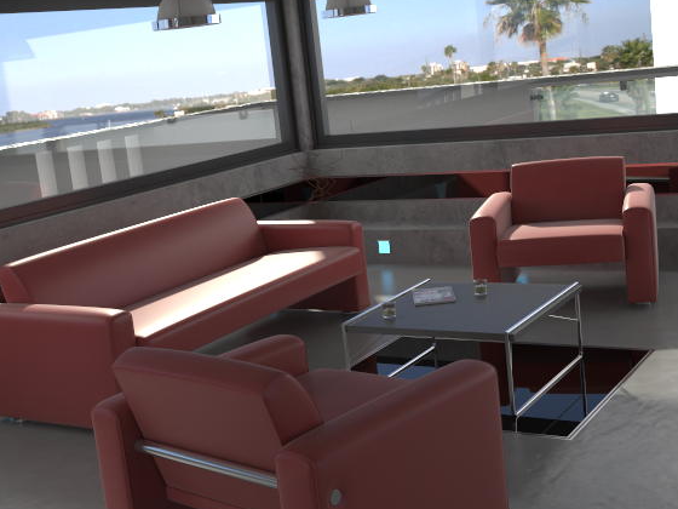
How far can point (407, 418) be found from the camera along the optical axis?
361cm

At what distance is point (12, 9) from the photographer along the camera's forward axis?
7.05 metres

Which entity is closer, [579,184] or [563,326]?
[563,326]

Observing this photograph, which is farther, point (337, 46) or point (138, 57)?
point (337, 46)

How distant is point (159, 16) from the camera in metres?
5.92

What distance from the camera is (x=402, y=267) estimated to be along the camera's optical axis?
9.05 metres

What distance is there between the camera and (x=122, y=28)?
26.3 feet

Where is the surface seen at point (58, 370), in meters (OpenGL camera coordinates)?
(-1.49, -0.62, -5.68)

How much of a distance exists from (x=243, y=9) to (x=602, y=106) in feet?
10.3

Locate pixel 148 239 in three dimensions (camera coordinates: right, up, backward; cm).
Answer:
(-123, 10, -687)

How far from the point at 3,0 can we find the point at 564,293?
4065 millimetres

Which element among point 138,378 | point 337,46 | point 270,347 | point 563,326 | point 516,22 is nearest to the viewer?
point 138,378

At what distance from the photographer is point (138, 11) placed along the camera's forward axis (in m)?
8.16

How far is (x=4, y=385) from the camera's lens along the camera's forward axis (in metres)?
5.95

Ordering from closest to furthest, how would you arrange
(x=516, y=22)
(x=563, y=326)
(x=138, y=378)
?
(x=138, y=378) < (x=563, y=326) < (x=516, y=22)

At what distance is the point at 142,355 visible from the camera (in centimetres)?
382

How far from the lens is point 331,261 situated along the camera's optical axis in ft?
23.3

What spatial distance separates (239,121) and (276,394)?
20.0 feet

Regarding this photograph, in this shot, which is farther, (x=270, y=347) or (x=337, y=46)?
(x=337, y=46)

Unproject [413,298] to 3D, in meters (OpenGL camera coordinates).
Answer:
(0.42, -0.25, -6.14)

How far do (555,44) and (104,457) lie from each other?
19.3 ft

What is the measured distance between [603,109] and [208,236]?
3402mm

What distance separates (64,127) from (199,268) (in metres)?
1.45
